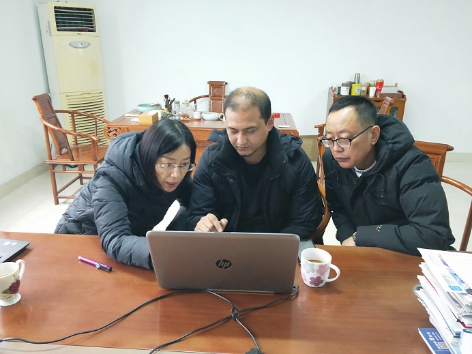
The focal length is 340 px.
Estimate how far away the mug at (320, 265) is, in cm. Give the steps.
Edges: (300, 270), (340, 270)
Physical size ≈ 11.0 cm
Size in the image = 340 - 300 = 40 px
Depth = focal length · physical size / size in the image = 340 · 11.0 / 40 = 93.5 cm
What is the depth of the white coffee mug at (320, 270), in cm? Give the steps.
Edges: (300, 270), (340, 270)
Physical size ≈ 11.1 cm
Size in the image = 340 - 300 = 40 px
Depth = focal length · physical size / size in the image = 340 · 11.1 / 40 = 94.3 cm
